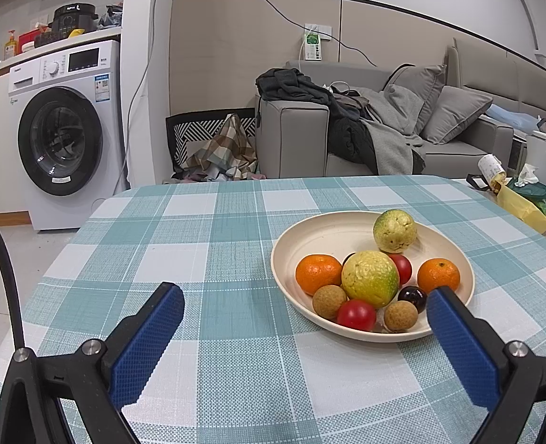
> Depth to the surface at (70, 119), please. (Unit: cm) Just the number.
113.8
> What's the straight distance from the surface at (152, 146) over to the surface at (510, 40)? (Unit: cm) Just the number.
351.3
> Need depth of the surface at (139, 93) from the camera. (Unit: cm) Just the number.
122.1
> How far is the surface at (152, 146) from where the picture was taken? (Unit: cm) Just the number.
141.2
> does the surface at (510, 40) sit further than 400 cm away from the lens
No.
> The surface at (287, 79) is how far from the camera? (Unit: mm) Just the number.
1237
